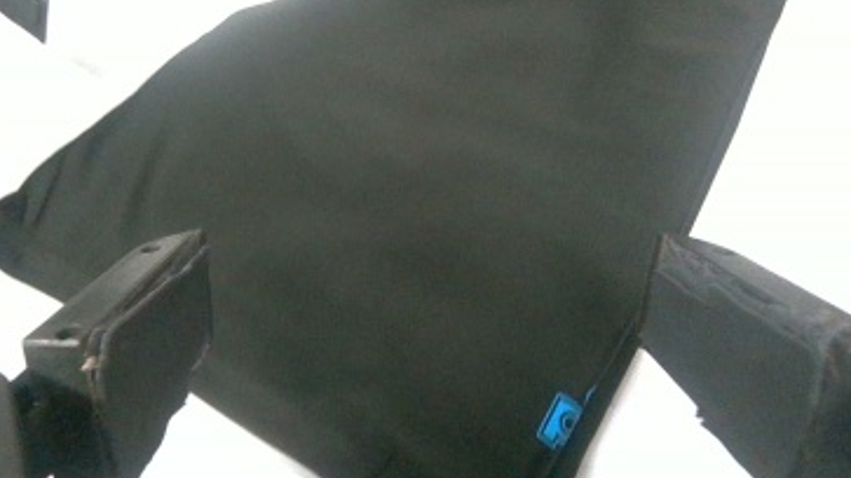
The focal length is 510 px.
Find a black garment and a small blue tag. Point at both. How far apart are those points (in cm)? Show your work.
Black garment: pixel (432, 139), depth ≈ 17.5 cm
Small blue tag: pixel (563, 413), depth ≈ 12.4 cm
Offset in the image plane ≈ 8.0 cm
Depth offset = 17.5 - 12.4 = 5.1 cm
Straight-line distance = sqrt(offset in the image plane^2 + depth offset^2) = sqrt(8.0^2 + 5.1^2) = 9.5 cm
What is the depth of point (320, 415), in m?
0.14
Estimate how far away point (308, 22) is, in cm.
22.4
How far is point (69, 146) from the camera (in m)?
0.21
